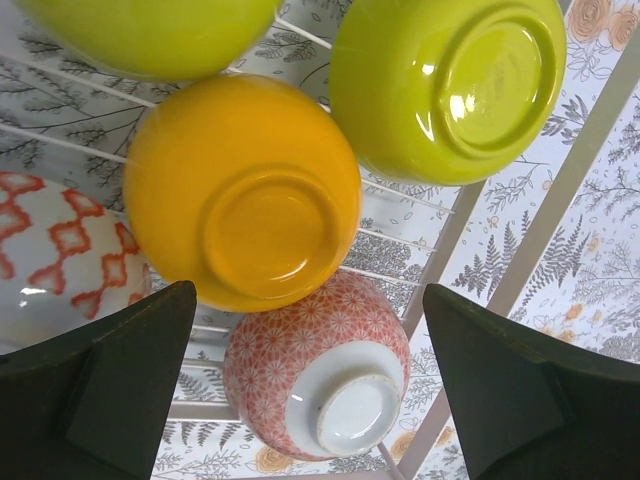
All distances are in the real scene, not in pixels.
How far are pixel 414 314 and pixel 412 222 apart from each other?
7.2cm

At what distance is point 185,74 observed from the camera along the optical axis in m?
0.143

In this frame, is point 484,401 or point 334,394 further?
point 334,394

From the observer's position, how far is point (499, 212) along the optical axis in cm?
32.1

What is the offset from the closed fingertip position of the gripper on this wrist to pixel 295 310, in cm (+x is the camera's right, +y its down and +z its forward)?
(-0.7, 1.7, 5.4)

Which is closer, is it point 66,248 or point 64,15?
point 64,15

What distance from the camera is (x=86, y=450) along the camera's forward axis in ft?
0.263

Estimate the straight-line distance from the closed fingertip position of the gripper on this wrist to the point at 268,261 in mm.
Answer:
19

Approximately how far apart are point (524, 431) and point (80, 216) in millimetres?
155

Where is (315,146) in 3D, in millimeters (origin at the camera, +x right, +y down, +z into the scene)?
(1, -37, 150)

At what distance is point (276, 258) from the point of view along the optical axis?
15.0cm

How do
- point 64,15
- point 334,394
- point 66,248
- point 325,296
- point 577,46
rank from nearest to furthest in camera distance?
point 64,15, point 66,248, point 334,394, point 325,296, point 577,46

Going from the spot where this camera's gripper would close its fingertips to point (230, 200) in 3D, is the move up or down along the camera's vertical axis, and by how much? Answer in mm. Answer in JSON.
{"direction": "up", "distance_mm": 33}

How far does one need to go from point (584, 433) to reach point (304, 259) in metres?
0.107

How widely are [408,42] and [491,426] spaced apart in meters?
0.132

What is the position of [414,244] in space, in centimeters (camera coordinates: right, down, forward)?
(7.8, 0.1, 30.0)

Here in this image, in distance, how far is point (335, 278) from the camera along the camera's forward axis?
0.225 metres

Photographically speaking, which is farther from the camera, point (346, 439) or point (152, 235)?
point (346, 439)

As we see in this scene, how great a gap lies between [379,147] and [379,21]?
2.01 inches

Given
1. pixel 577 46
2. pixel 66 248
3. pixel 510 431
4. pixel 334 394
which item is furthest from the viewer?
pixel 577 46

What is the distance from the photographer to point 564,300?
40.2cm

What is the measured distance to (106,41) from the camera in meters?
0.122

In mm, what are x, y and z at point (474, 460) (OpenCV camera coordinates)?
(43, 58, 104)

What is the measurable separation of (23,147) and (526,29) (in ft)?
0.761

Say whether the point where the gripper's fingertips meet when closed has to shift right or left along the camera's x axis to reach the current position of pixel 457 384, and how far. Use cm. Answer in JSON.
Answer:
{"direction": "right", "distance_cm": 4.4}

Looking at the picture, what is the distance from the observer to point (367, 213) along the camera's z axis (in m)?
0.277

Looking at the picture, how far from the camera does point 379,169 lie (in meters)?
0.197
